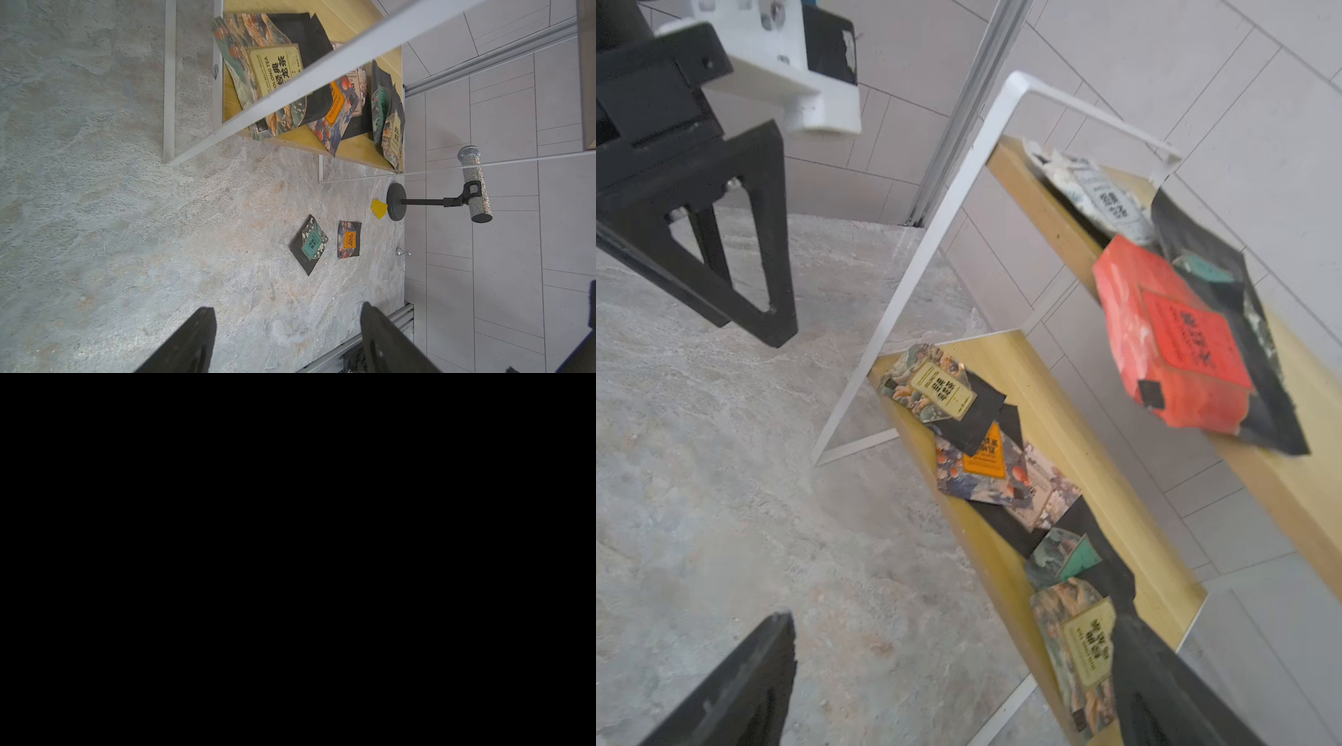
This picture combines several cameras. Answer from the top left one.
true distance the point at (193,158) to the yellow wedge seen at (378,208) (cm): 48.4
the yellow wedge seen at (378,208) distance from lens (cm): 57.4
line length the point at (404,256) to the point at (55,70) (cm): 84.5
